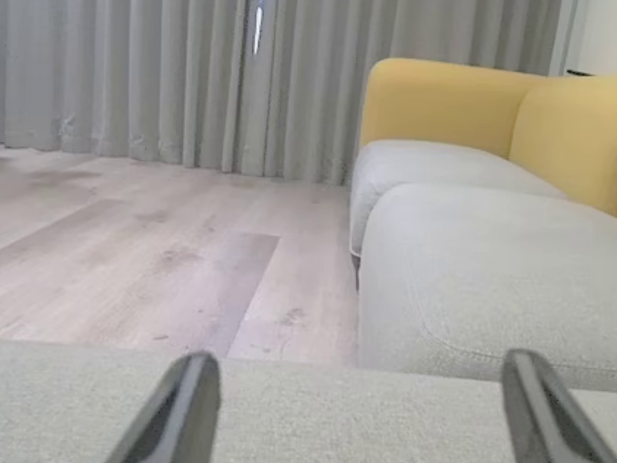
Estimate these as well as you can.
[request] How far off is the spot at pixel [84, 204] from whoever took this picture (m)?
[reply] 2.69 metres.
[request] For this image, is the spot at pixel [273, 296] less than 0.8 metres away from the camera? Write 1 for yes and 0 for no.
[reply] 0
[request] the spot at pixel [441, 245] vs the spot at pixel [257, 106], which is further away
[reply] Farther: the spot at pixel [257, 106]
[request] How distant is the spot at pixel [84, 204] from the spot at pixel [257, 106] (m)?
[reply] Close to 1.38 metres.
[request] What's the distance from my viewpoint to the spot at pixel [98, 321] (m)?
[reply] About 1.55 metres.
[request] Taking 6 metres as the threshold, is the spot at pixel [342, 208] beyond it from the camera? Write 1 for yes and 0 for no.
[reply] 0
[request] What is the Euclidean distance between the spot at pixel [98, 321] and the spot at pixel [249, 188] (m)?
[reply] It comes to 1.91 metres.
[request] I want to know how far the spot at pixel [249, 188] is from the camera. Give it in m.
[reply] It's roughly 3.42 metres from the lens.
